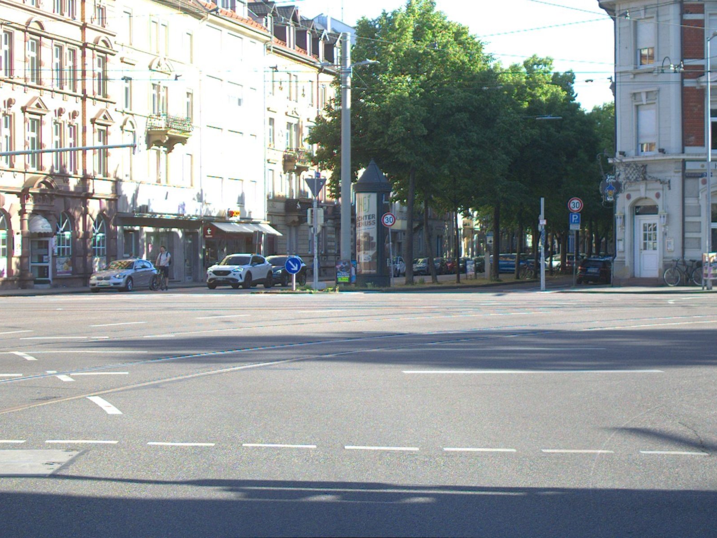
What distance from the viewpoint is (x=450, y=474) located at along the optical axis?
387 inches

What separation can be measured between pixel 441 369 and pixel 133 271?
49.4m

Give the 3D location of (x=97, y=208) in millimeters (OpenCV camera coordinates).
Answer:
(-12506, -2862, 73416)

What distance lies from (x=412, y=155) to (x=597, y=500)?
200 feet

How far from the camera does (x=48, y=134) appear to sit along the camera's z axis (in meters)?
69.2

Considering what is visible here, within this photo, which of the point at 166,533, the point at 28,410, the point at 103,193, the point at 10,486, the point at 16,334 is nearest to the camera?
the point at 166,533

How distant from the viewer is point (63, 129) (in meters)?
70.1

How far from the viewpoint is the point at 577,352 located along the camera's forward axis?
19999 millimetres

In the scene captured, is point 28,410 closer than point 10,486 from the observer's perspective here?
No

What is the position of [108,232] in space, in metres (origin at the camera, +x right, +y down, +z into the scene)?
(-12.16, -1.75, 74.48)

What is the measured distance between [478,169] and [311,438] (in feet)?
209

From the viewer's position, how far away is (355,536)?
776 centimetres

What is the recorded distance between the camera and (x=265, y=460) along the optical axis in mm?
10209

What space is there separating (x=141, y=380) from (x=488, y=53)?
55697 millimetres

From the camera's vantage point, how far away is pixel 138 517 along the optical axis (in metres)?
8.21

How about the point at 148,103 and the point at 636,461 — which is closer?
the point at 636,461

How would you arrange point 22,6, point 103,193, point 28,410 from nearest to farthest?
point 28,410
point 22,6
point 103,193

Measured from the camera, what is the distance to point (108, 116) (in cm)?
7389

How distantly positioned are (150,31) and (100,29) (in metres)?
5.74

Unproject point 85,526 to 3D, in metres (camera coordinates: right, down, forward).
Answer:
(-1.42, 1.33, 7.96)

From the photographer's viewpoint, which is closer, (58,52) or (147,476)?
(147,476)

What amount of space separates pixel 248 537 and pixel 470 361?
1091 cm

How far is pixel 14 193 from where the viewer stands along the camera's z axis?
65.7 m
